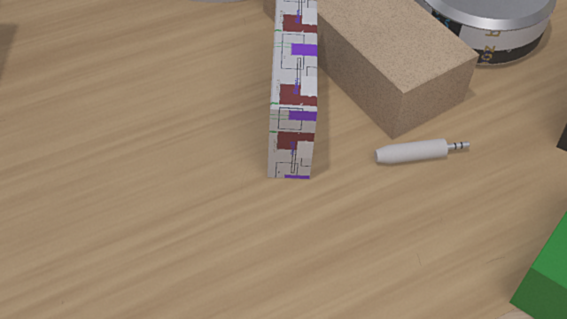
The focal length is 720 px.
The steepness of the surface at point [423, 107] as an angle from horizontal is 90°.
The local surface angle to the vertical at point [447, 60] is 90°.
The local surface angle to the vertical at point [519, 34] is 1°.
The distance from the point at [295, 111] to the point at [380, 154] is 6.5 cm.
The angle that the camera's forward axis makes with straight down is 39°.
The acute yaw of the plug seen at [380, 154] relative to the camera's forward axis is 76°.
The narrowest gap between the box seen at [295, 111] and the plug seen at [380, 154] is 3.4 cm.
